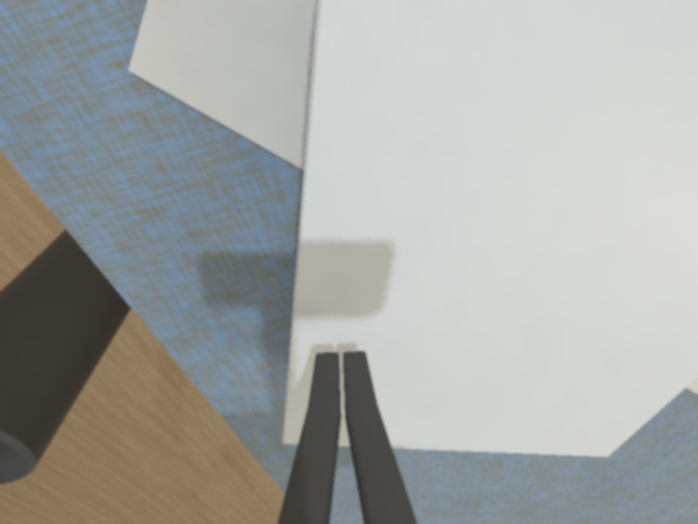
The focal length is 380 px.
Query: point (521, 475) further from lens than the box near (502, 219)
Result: Yes
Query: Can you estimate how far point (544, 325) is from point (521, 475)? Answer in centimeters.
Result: That's roughly 25.8 cm.
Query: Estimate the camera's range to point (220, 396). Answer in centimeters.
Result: I'd say 24.4 cm.
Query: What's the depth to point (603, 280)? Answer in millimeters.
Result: Looks like 129 mm.
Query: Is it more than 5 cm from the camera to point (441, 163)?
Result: Yes
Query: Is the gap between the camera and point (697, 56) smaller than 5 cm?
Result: No
